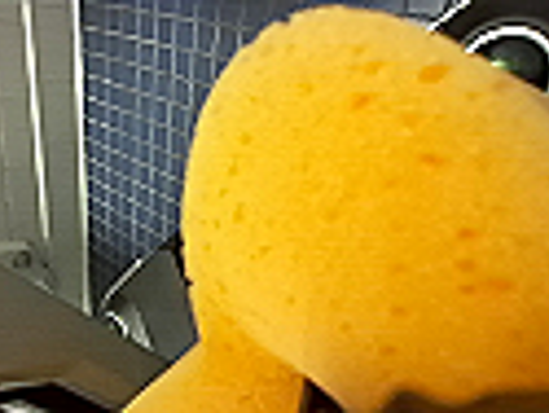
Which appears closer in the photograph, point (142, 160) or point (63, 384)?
point (63, 384)

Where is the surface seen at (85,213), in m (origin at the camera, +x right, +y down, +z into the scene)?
(-0.512, 0.018, 1.052)

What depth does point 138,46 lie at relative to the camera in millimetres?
768

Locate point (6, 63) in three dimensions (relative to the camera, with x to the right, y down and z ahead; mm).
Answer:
(-551, -294, 801)

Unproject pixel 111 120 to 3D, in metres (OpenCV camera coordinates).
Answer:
(-0.366, -0.193, 0.876)

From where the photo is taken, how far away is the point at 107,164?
0.928 meters

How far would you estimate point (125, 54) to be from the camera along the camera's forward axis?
797 millimetres

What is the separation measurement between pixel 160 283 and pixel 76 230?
28.26 inches

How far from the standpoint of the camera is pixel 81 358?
221 millimetres

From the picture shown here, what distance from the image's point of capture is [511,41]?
0.208 m

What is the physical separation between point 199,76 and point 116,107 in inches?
10.55

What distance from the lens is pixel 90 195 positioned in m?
1.011

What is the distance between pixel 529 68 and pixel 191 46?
0.604 metres

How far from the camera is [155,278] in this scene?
46.5 cm

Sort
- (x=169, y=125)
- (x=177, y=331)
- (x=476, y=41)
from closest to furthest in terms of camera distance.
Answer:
1. (x=476, y=41)
2. (x=177, y=331)
3. (x=169, y=125)

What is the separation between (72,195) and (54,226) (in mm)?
93

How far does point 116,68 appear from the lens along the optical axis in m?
0.822

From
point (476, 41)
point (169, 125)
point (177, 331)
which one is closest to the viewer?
point (476, 41)

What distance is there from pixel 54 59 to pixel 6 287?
2.678 feet

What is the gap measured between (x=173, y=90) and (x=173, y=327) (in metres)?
0.469

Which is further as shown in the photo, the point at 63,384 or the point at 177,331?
the point at 177,331

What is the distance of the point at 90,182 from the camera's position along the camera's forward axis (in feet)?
3.261
